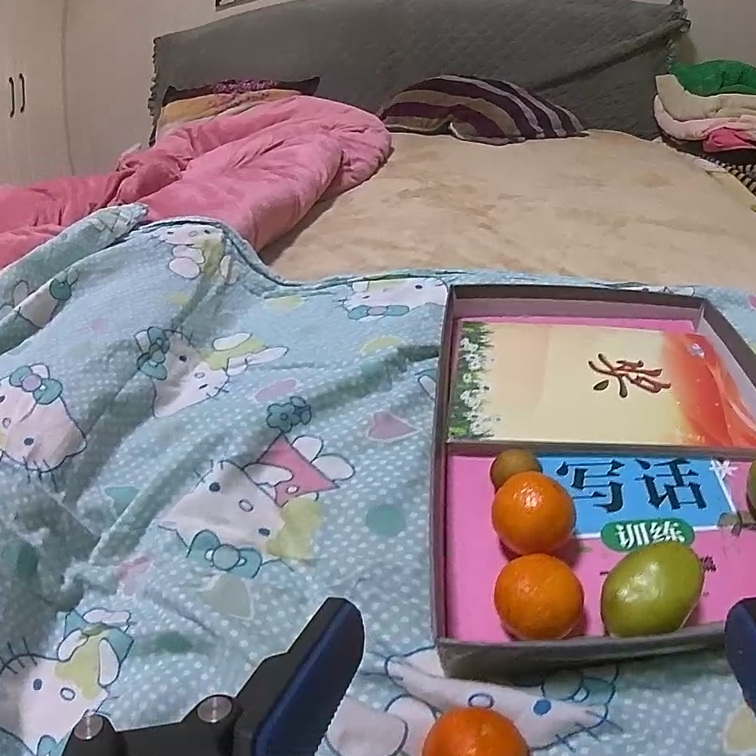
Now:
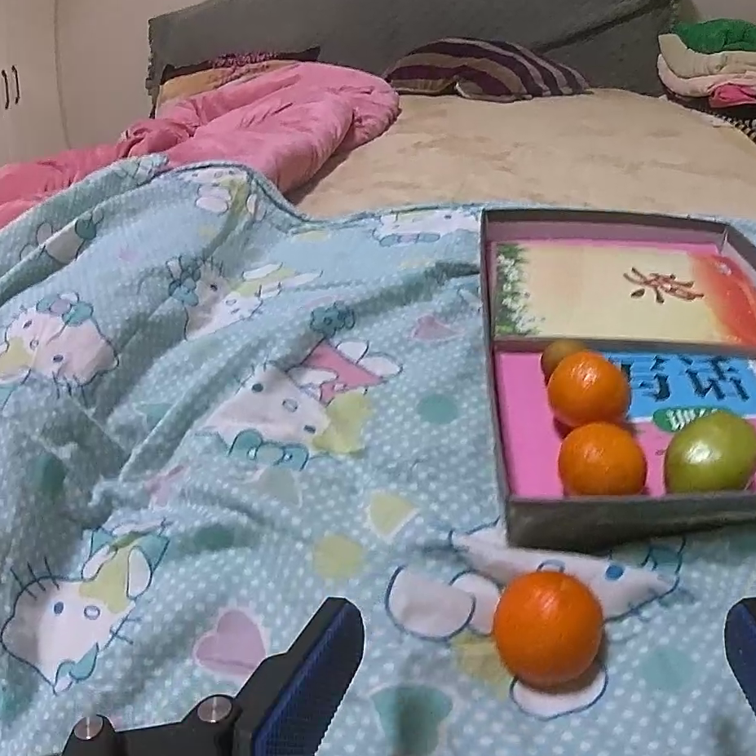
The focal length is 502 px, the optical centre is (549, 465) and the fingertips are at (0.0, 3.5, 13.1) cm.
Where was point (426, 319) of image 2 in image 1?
[381, 415]
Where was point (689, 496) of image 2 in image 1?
[620, 639]
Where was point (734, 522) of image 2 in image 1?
[670, 654]
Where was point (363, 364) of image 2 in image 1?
[317, 464]
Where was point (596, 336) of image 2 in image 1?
[551, 440]
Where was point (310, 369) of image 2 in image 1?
[266, 466]
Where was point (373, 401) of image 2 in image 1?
[323, 508]
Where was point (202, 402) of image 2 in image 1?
[164, 494]
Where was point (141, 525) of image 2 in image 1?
[109, 615]
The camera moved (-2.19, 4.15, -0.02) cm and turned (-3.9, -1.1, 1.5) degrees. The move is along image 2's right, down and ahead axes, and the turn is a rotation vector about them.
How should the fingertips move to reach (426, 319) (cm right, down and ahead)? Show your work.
Same point in image 1: (381, 415)
Lens distortion: too large to triangulate
Depth by eye ≈ 29.5 cm
Right of the camera ≈ -7.6 cm
Down from the camera ≈ -9.1 cm
From the fingertips = (right, down, depth) - fingertips = (-7.6, -9.1, 29.5) - (0.0, 3.5, 13.1) = (-7.6, -12.6, 16.4) cm
Between the fingers? no
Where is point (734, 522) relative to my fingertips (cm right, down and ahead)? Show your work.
Same point in image 1: (670, 654)
Lens distortion: too large to triangulate
Depth by eye ≈ 20.6 cm
Right of the camera ≈ 8.0 cm
Down from the camera ≈ 2.5 cm
From the fingertips = (right, down, depth) - fingertips = (8.0, 2.5, 20.6) - (0.0, 3.5, 13.1) = (8.0, -1.0, 7.5) cm
Between the fingers? no
